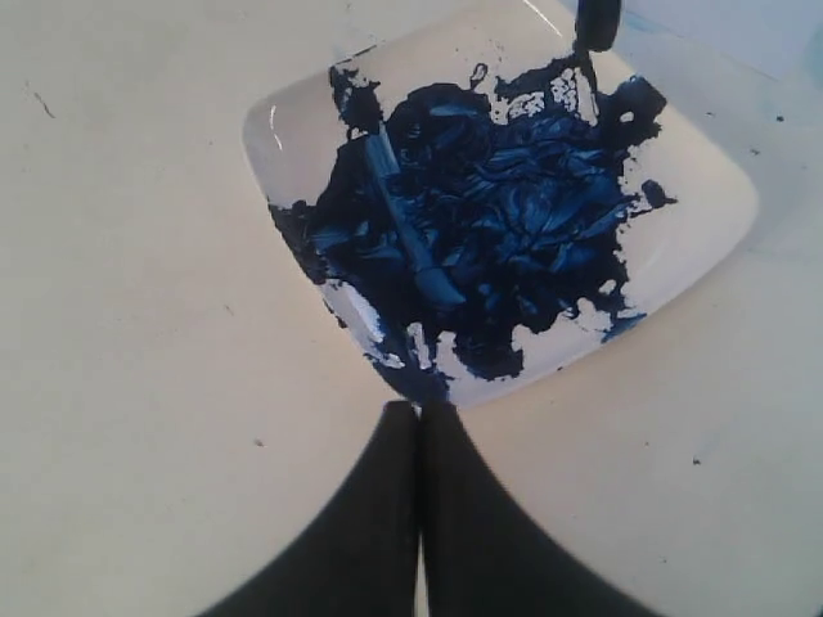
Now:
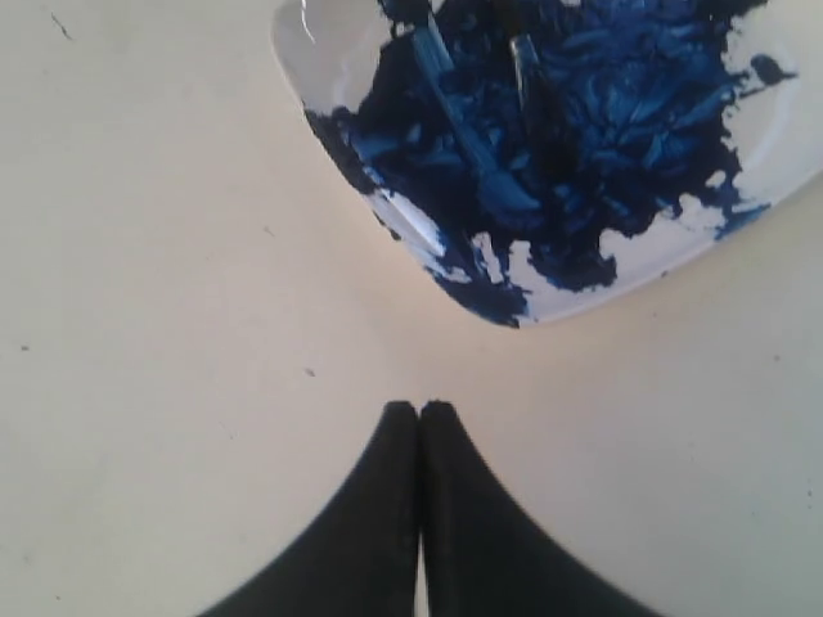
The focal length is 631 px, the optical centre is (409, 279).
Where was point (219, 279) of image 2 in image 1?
[184, 352]
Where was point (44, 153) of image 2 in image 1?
[26, 226]
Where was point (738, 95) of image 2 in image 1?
[630, 214]
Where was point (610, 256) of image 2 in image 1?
[519, 350]
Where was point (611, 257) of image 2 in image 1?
[520, 351]
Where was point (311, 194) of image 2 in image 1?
[270, 278]
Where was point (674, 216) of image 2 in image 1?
[573, 317]
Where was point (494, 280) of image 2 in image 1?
[423, 366]
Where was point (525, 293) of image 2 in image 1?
[448, 379]
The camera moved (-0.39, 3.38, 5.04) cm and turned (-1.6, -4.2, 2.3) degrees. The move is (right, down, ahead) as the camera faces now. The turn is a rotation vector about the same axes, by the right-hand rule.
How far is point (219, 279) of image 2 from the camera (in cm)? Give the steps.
Same point in image 1: (184, 352)
Lens distortion: small
With the camera's turn undone = (184, 352) rotated by (1.6, 4.2, -2.3) degrees = (238, 341)
Disparity in y = 341 − 279 = 62 px
Pixels from centre = 341 − 279 = 62 px
Depth = (focal length × move down − pixels from centre × move ahead) / disparity = (631 × 3.38 − 62 × 5.04) / 62 = (2132.78 − 312.48) / 62 = 1820.3 / 62 = 29.4 cm
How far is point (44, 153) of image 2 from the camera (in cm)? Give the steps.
Same point in image 1: (26, 226)
Lens distortion: small
With the camera's turn undone = (26, 226) rotated by (1.6, 4.2, -2.3) degrees = (84, 225)
Disparity in y = 225 − 153 = 72 px
Pixels from centre = 225 − 279 = -54 px
Depth = (focal length × move down − pixels from centre × move ahead) / disparity = (631 × 3.38 − (-54) × 5.04) / 72 = (2132.78 − (-272.16)) / 72 = 2404.94 / 72 = 33.4 cm
